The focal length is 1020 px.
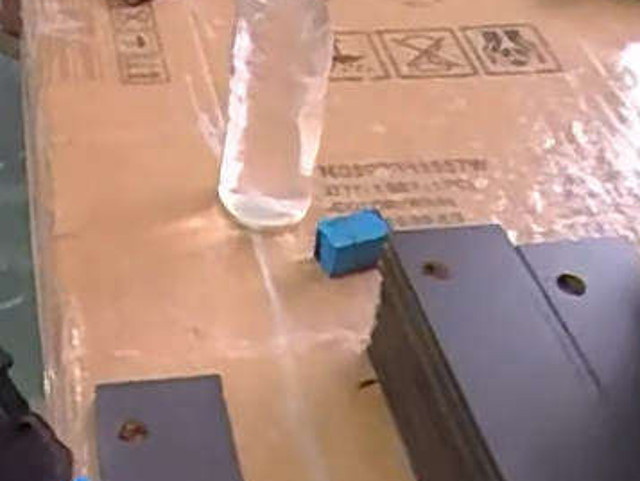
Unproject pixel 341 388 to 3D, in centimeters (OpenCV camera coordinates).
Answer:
(1.1, 7.5, 52.2)

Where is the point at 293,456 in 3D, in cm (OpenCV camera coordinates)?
(-1.3, 10.2, 48.6)

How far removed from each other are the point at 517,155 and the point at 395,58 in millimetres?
119

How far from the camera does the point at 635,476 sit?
1.494ft

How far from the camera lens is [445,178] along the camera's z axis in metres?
0.634

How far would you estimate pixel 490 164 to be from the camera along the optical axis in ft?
2.136

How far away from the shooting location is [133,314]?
0.527 m

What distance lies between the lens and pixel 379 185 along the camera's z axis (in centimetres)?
62.2

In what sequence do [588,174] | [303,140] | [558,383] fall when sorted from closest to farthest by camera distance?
[558,383] → [303,140] → [588,174]

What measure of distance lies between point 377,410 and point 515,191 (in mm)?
192

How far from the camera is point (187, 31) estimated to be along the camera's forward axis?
0.716 metres

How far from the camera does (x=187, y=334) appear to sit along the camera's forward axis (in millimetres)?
524

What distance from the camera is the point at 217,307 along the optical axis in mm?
545

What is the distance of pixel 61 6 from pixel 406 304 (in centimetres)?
38.2

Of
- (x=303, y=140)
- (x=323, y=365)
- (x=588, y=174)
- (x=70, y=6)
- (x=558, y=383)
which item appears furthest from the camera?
(x=70, y=6)

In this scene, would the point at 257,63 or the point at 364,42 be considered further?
the point at 364,42

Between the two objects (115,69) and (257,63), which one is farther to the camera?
(115,69)

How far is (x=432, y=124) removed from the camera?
0.687 m

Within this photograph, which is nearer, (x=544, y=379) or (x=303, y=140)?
(x=544, y=379)

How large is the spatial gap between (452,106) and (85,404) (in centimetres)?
34.3

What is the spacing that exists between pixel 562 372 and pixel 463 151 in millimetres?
242

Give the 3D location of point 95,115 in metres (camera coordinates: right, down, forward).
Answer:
(-0.146, -0.081, 0.658)

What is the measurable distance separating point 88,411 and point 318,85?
0.683 feet
